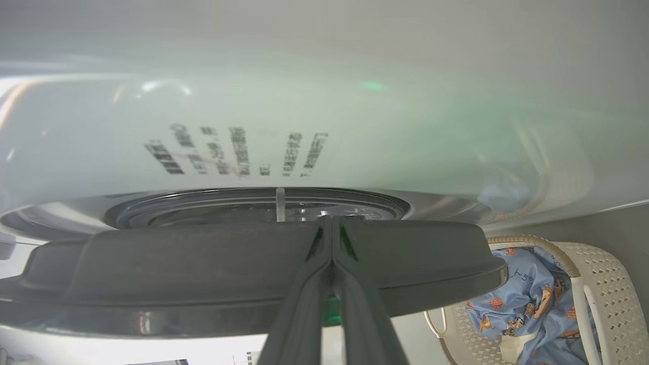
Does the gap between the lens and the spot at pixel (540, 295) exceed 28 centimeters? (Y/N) Y
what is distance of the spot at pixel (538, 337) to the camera roughly 34.4 centimeters
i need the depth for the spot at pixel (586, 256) roughly 30.0 centimeters
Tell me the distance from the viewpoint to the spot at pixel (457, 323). roughly 47.8 centimeters
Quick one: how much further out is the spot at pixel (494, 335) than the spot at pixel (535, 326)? roughly 5.5 centimeters
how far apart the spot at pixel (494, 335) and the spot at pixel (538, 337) roughly 7.4 centimeters
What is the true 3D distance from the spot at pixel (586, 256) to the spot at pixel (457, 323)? roughly 26.5 centimeters
